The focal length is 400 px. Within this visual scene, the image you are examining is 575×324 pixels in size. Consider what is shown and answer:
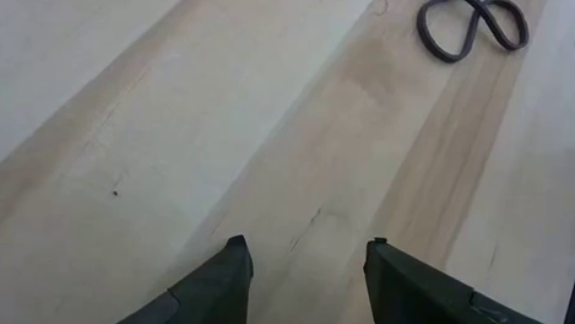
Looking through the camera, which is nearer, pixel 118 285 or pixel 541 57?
pixel 118 285

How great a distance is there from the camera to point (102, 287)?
0.093m

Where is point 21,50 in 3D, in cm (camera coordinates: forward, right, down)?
(9.8, -6.7, -2.8)

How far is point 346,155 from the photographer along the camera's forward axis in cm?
13.4

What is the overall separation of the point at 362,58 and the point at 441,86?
0.126 ft

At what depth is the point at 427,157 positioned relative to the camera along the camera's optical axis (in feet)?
0.489

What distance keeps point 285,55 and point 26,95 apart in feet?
0.248

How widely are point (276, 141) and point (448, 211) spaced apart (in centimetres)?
7.1

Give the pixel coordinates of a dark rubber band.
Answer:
(471, 14)

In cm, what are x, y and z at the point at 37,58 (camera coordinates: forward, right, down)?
(9.9, -6.3, -2.6)

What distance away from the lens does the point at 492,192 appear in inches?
6.30

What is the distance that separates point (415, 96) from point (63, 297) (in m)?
0.133

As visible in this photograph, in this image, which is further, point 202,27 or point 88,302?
point 202,27

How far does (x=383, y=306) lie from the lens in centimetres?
9.1

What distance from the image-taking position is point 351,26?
149 mm

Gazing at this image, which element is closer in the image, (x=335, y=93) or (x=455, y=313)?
(x=455, y=313)

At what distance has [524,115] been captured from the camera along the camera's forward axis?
181mm

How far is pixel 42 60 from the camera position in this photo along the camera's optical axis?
99mm
